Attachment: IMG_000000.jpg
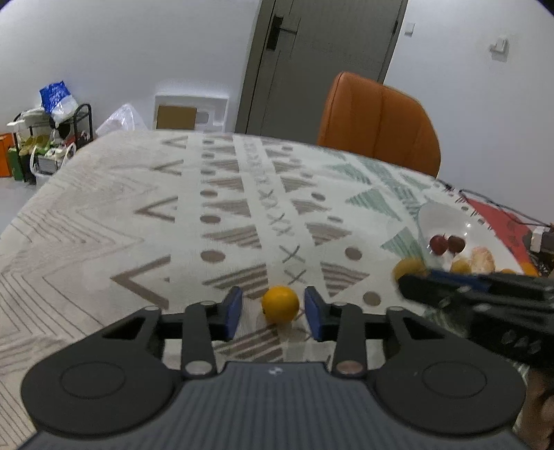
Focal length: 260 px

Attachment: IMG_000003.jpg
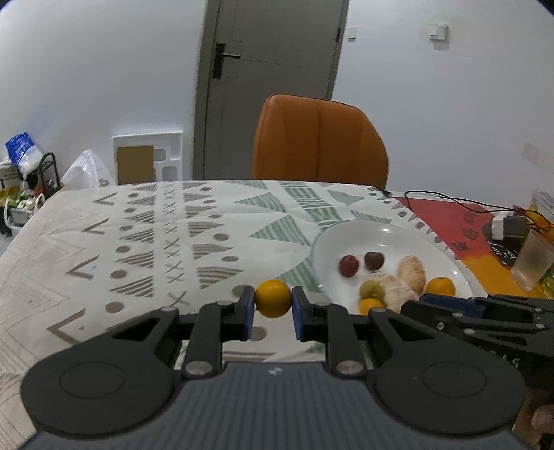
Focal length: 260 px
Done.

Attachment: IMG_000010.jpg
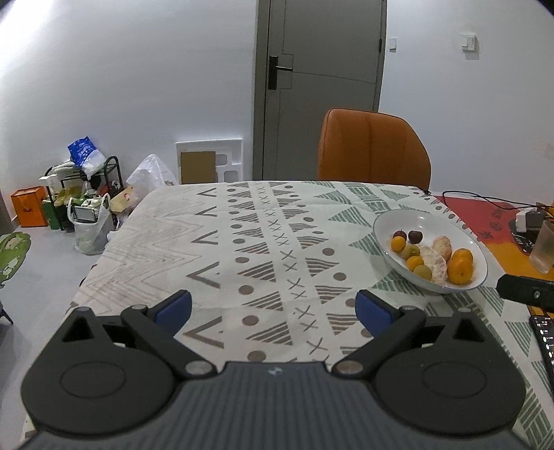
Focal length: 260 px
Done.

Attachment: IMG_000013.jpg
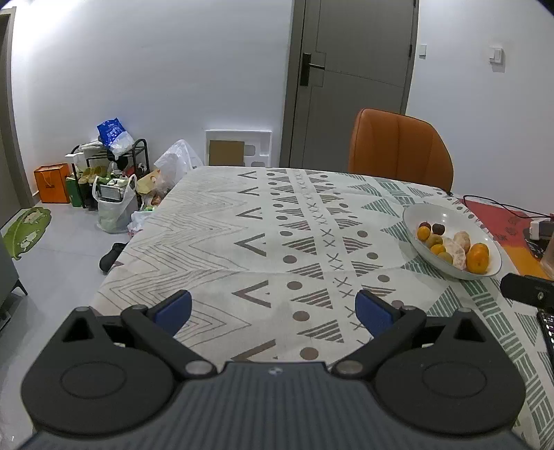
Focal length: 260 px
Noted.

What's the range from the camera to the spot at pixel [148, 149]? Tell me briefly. Close to 167.3 centimeters.
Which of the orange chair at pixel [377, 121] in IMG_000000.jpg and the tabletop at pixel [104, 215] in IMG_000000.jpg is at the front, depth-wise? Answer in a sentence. The tabletop is in front.
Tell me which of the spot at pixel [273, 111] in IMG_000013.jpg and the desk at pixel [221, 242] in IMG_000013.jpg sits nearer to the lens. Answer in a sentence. That's the desk at pixel [221, 242] in IMG_000013.jpg.
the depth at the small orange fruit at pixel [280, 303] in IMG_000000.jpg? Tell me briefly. Depth: 15.6 centimeters.
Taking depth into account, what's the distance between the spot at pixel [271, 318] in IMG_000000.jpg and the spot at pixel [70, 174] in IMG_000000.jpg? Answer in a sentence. The distance is about 28.4 centimeters.
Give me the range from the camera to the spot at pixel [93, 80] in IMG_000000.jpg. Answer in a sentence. It's about 109.5 centimeters away.
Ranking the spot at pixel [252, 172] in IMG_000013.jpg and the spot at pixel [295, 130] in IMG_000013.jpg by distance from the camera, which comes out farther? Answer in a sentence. The spot at pixel [295, 130] in IMG_000013.jpg sits farther back.
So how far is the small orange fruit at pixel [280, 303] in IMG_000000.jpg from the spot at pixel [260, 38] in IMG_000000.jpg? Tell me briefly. About 152.6 centimeters, straight-line.
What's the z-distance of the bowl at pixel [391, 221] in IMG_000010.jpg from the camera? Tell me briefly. 40.5 centimeters from the camera.
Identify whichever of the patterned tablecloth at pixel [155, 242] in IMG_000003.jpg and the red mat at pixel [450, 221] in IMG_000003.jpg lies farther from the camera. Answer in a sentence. The red mat is further.
